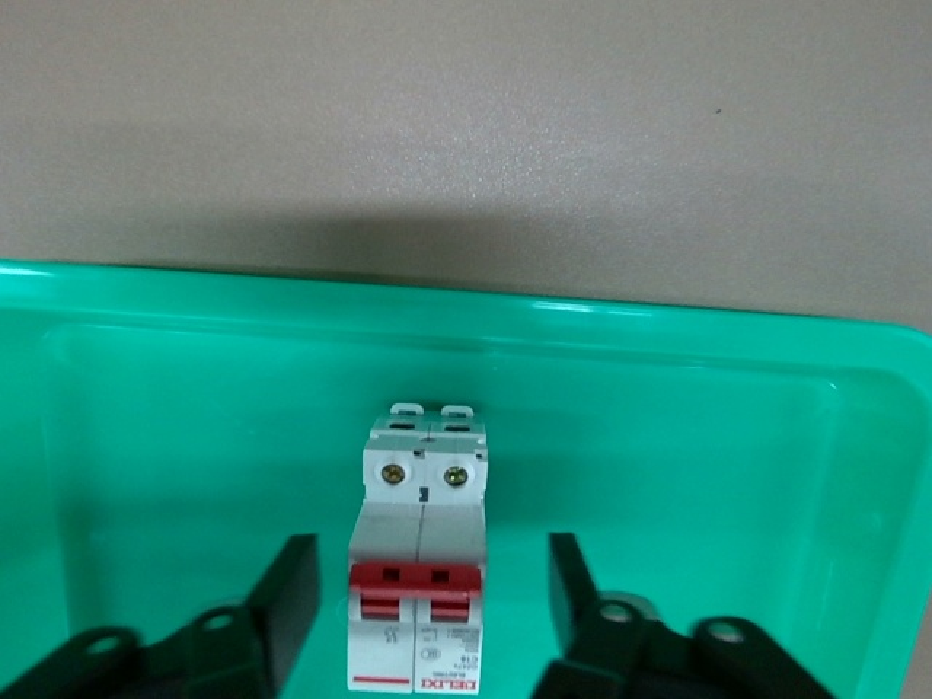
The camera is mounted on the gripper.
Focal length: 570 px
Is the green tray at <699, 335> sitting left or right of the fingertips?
right

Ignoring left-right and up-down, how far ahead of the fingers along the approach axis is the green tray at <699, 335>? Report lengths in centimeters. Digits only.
1.6

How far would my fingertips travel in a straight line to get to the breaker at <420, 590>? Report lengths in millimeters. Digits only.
26

